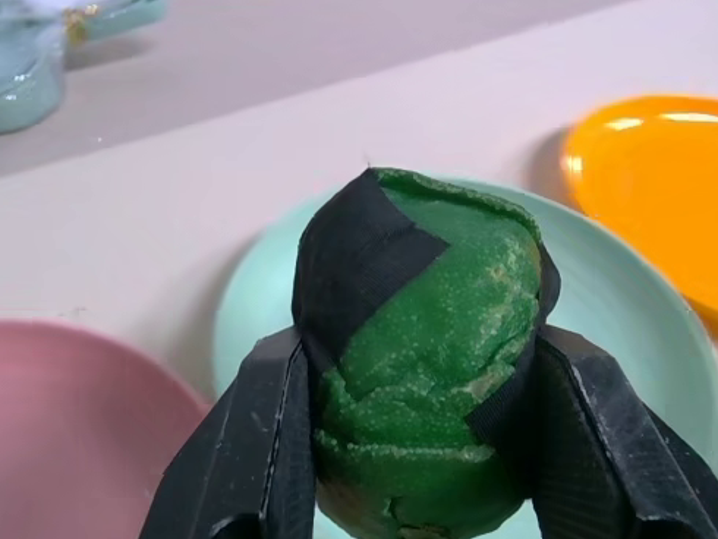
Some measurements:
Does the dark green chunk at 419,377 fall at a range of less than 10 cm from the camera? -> yes
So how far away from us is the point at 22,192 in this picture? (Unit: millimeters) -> 306 mm from the camera.
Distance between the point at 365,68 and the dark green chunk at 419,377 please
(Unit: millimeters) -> Just about 383 mm.
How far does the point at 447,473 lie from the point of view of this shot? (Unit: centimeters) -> The depth is 7.5 cm.
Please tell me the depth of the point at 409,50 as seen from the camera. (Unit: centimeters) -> About 44.9 cm.
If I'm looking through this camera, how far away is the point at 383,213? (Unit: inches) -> 3.5 in.
